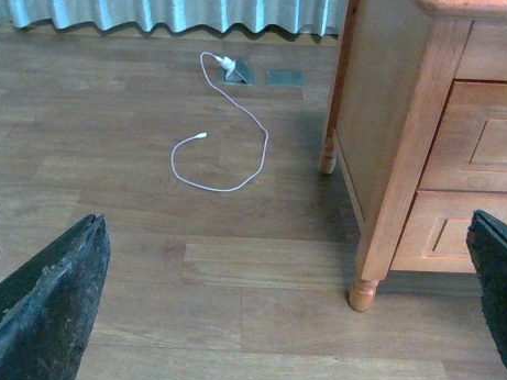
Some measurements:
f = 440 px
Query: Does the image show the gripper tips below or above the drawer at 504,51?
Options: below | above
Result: below
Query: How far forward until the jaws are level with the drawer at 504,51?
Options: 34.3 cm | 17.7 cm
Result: 34.3 cm
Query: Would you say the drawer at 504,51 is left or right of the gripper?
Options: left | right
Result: right
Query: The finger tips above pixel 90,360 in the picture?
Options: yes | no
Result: yes
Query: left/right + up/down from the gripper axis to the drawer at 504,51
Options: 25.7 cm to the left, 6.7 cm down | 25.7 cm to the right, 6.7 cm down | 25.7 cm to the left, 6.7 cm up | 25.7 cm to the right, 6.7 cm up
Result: 25.7 cm to the right, 6.7 cm down
